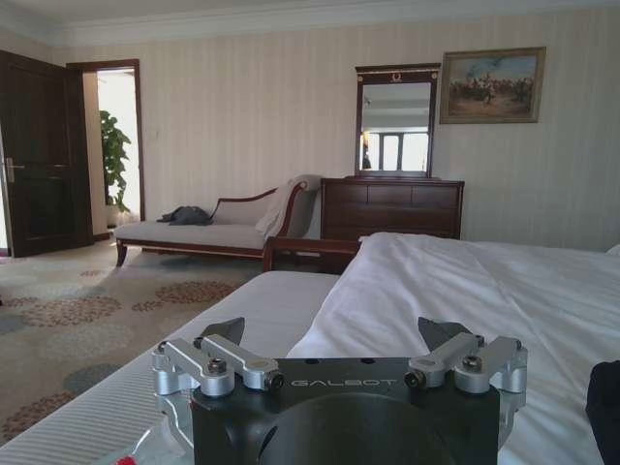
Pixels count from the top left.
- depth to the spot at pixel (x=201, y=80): 384 cm.
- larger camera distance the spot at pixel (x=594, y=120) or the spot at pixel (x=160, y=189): The spot at pixel (x=160, y=189).
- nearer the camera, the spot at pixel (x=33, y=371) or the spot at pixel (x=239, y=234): The spot at pixel (x=33, y=371).
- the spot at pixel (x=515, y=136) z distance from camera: 326 cm.
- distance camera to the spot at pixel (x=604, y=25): 301 cm.
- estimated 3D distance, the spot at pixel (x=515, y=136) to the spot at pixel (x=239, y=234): 251 cm.
